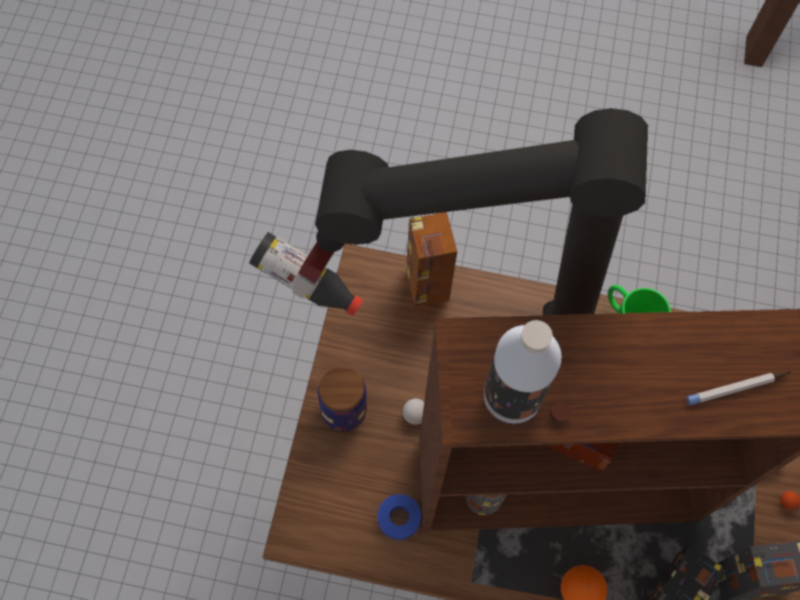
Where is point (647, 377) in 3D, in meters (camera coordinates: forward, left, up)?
(1.147, -0.288, -0.090)

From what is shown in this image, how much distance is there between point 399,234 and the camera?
2742mm

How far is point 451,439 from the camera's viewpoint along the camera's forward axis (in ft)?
3.65

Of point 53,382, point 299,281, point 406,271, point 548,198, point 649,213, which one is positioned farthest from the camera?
point 649,213

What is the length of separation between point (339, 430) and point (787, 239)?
66.00 inches

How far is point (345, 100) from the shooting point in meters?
2.92

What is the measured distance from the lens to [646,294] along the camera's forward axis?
1670mm

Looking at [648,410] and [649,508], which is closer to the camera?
[648,410]

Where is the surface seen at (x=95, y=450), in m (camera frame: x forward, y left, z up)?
(2.479, 0.767, -0.379)

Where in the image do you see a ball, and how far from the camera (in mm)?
[790,500], 1589 mm

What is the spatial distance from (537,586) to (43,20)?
235.5 centimetres

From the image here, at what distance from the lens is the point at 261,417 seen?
252.2cm

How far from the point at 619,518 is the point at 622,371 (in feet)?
1.72

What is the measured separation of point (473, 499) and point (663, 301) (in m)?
0.47

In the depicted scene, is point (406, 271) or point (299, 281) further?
point (406, 271)

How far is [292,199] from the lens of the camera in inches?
109.43

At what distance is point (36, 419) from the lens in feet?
8.23

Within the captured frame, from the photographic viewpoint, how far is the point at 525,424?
44.13 inches
